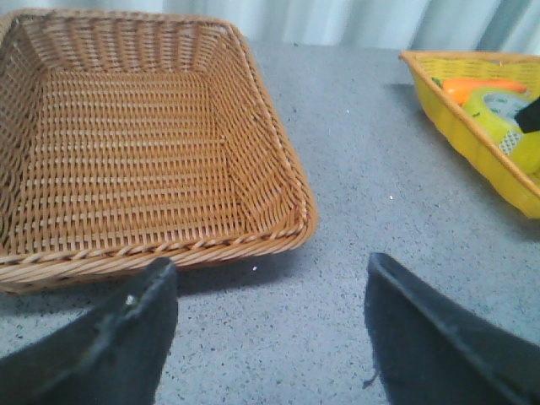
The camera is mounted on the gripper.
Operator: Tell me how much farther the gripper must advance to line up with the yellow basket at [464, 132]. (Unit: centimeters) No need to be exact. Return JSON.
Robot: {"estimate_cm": 34}
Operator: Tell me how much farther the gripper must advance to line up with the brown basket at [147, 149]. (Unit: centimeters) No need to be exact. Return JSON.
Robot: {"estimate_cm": 27}
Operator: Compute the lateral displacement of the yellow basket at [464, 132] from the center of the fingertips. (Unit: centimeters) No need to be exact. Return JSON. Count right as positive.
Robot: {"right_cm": 21}
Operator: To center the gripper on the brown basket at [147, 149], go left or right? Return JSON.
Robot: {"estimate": "left"}
